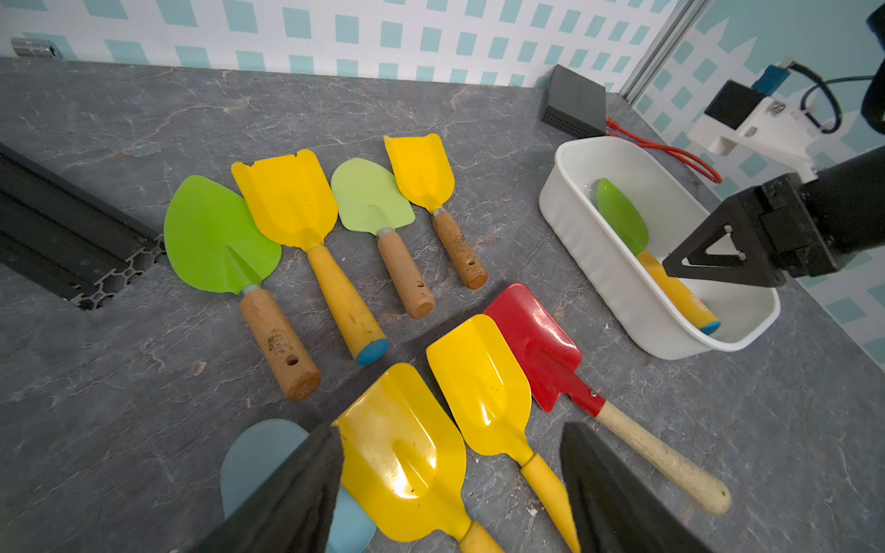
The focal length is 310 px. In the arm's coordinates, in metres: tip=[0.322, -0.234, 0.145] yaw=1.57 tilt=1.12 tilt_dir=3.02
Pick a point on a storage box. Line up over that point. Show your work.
Storage box: at (617, 291)
Going straight down, the gripper lands at: (396, 476)
Gap right in the image ≈ 0.203 m
Gap up in the image ≈ 0.148 m
Image right, in the arm's axes = (cos(yaw), sin(yaw)) = (cos(1.57), sin(1.57)) = (0.001, 1.000)
Image up, in the arm's axes = (-sin(yaw), cos(yaw)) = (-1.000, 0.001)
Move = gap right × image right + gap up × image up = 0.203 × (0.001, 1.000) + 0.148 × (-1.000, 0.001) = (-0.148, 0.203) m
New position = tip + move = (0.322, -0.234) + (-0.148, 0.203) = (0.174, -0.031) m
Distance to move = √((-0.148)² + 0.203²) = 0.251 m
Lined up to begin with (within 0.02 m)? 0.251 ≥ 0.02, so no
